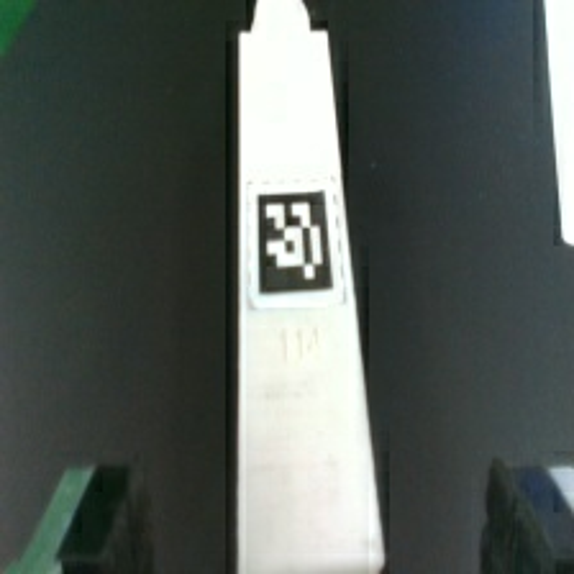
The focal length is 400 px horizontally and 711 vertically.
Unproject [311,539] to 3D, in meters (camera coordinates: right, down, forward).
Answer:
(0.004, 0.031, 0.088)

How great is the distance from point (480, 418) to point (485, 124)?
0.273ft

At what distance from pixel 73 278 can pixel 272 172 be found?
7.6 cm

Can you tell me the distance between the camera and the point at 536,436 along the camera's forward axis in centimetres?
13.1

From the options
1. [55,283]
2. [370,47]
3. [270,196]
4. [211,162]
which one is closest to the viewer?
[270,196]

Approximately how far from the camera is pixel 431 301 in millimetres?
147

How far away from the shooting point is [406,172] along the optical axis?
0.168 meters

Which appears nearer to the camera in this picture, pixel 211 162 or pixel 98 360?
pixel 98 360

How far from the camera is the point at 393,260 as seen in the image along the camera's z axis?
0.502 feet

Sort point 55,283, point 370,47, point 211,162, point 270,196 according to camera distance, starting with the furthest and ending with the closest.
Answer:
point 370,47 → point 211,162 → point 55,283 → point 270,196

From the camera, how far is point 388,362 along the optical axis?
13.8cm

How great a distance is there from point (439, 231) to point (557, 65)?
0.305 ft

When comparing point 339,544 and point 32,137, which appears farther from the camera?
point 32,137

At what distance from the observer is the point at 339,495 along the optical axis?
0.091 metres

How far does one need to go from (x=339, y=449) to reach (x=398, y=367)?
0.050 m

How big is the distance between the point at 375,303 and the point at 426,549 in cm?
4.9

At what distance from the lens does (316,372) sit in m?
0.101

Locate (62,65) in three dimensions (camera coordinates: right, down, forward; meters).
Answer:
(-0.102, -0.055, 0.181)

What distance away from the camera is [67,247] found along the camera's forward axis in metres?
0.148

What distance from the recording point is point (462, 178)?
0.168m

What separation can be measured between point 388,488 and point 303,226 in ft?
0.170

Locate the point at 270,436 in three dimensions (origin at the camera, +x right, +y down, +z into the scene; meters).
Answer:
(-0.005, 0.020, 0.095)

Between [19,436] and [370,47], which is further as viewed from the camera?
[370,47]
